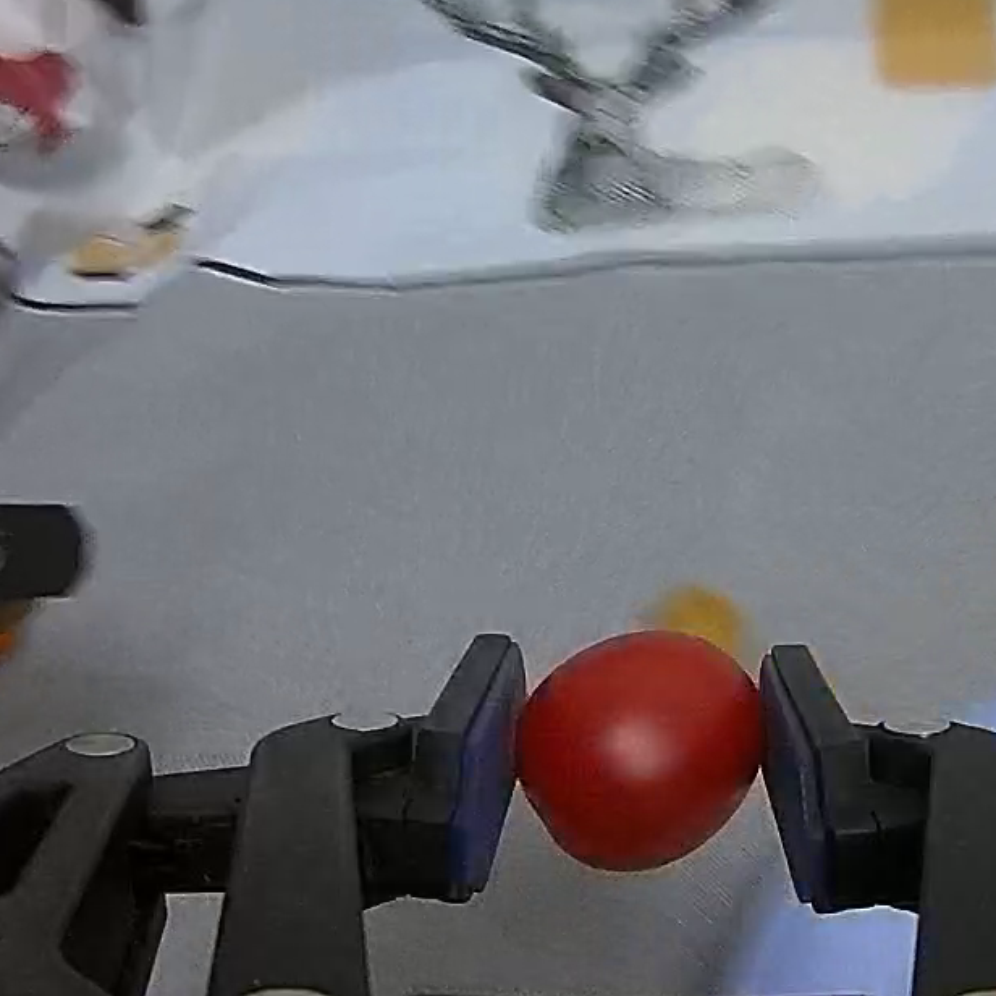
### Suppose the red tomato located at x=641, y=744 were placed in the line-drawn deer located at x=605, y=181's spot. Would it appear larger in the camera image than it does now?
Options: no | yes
no

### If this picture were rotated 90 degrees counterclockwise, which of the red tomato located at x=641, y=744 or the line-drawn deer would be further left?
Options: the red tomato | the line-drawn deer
the line-drawn deer

